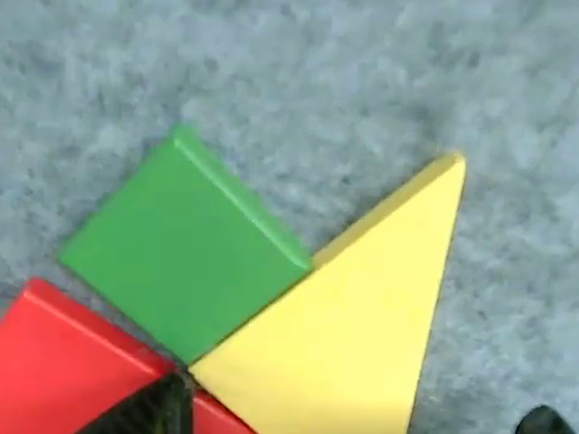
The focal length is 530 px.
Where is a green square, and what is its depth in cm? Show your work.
Pixel: (182, 243)
Endpoints: (118, 190), (248, 320)
Apparent size = √((248 - 118)² + (320 - 190)²) = 184 px
Actual size ≈ 3.5 cm
Depth = focal length × actual size / apparent size = 530 × 3.5 / 184 = 10.1 cm
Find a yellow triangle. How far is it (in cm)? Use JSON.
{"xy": [354, 357], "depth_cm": 10.9}
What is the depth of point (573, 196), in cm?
10.0
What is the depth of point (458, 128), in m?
0.10
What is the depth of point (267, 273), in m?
0.10
